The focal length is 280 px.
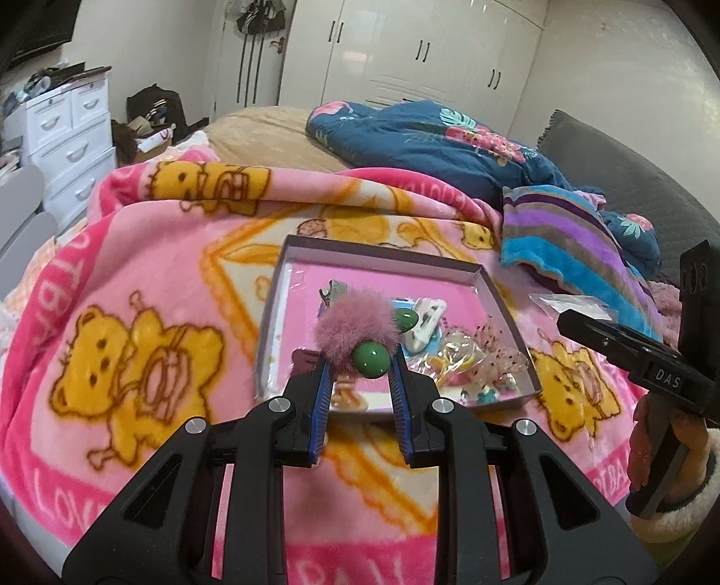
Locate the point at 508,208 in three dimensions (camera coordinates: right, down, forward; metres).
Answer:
(0.290, -0.154, 0.470)

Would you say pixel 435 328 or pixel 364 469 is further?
pixel 435 328

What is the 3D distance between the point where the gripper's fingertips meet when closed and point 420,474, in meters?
0.165

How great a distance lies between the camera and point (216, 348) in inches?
10.01

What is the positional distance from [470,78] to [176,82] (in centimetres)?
280.7

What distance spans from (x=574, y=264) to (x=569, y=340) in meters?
0.136

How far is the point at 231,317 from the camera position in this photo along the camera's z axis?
0.284 meters

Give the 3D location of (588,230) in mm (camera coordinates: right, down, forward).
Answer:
(436, -108, 386)

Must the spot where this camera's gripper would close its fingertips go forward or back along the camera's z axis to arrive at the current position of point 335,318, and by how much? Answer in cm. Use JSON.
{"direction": "back", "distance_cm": 2.2}

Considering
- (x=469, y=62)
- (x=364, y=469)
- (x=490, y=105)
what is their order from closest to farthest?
(x=364, y=469) < (x=469, y=62) < (x=490, y=105)

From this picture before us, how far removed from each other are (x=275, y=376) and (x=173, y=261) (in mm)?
217

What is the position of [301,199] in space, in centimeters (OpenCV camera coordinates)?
(-9.8, -14.9, 44.8)

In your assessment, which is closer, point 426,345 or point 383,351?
point 383,351

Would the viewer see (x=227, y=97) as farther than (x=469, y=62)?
Yes

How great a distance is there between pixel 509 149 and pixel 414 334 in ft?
1.941

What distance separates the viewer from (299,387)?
8.8cm

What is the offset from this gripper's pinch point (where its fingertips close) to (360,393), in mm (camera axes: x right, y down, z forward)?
(1, 69, 126)

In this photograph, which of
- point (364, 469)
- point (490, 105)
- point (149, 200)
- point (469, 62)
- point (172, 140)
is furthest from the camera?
point (490, 105)

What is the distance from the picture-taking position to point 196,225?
0.368 m

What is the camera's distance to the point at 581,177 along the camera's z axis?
1314mm

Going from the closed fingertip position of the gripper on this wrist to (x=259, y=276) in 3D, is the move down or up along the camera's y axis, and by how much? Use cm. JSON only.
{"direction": "up", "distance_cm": 4.8}

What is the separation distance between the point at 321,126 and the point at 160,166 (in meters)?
0.586

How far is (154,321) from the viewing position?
24.9cm

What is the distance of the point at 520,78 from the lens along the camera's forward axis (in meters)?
1.904

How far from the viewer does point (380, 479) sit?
19.7 centimetres

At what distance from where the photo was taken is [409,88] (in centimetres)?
209.1

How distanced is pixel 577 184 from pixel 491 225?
1.503 meters
